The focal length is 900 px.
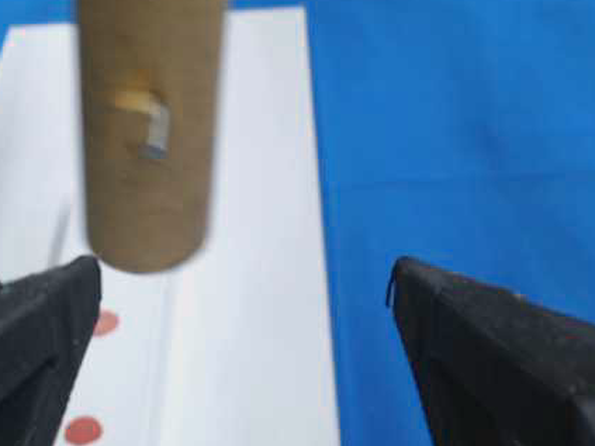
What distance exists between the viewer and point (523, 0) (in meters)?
0.68

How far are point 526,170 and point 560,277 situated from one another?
0.09 meters

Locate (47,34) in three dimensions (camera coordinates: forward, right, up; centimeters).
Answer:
(66.8, -18.9, 14.2)

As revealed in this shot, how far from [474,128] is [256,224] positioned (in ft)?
0.52

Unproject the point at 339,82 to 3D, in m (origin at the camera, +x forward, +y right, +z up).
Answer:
(0.608, 0.028, 0.095)

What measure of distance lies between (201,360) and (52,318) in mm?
306

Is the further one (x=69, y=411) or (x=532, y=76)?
(x=532, y=76)

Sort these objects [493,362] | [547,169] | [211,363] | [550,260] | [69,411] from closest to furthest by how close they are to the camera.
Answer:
[493,362]
[69,411]
[211,363]
[550,260]
[547,169]

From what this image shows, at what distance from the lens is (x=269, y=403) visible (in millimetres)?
419

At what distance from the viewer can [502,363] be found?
4.35 inches

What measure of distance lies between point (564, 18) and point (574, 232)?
0.725ft

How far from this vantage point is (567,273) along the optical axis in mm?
476

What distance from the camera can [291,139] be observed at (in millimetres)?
563

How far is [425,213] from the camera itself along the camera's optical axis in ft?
1.68

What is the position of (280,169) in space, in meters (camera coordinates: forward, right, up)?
(0.543, -0.010, 0.032)

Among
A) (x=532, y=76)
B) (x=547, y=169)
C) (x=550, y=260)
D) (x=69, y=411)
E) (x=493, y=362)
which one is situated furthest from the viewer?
(x=532, y=76)

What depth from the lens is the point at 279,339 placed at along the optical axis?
17.57 inches

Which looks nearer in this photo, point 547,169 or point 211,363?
point 211,363

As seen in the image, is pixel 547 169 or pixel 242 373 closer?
pixel 242 373

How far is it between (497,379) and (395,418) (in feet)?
1.01

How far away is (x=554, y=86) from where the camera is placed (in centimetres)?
59.6

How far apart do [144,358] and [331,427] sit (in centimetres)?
9.3

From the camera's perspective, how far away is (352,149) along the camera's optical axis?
55.7 centimetres
